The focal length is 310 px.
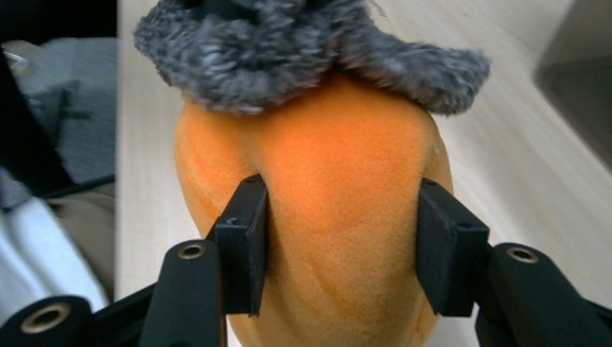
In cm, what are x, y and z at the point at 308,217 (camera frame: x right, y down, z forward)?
(0.1, 1.1, 8.1)

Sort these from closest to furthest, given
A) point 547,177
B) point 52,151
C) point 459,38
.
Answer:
point 547,177 < point 459,38 < point 52,151

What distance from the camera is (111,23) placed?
47.93 inches

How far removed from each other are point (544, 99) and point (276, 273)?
277 mm

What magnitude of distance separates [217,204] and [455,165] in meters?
0.183

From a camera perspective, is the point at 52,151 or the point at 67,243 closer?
the point at 67,243

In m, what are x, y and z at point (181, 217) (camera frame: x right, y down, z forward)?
(-0.081, 0.029, 0.203)

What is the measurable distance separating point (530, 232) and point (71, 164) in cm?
129.6

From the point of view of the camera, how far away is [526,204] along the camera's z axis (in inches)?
7.98

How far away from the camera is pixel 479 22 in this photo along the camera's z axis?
314 mm

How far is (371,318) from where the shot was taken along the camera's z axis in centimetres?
8.2

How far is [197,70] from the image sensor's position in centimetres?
9.2

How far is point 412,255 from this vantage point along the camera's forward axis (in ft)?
0.283

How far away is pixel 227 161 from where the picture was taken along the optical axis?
95 millimetres

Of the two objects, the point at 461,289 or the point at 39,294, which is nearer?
the point at 461,289

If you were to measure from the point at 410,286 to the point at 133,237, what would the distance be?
17.6 cm

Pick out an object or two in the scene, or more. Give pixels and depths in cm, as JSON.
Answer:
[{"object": "round orange plush toy", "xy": [325, 237], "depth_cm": 8.0}]

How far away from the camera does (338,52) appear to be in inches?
3.22
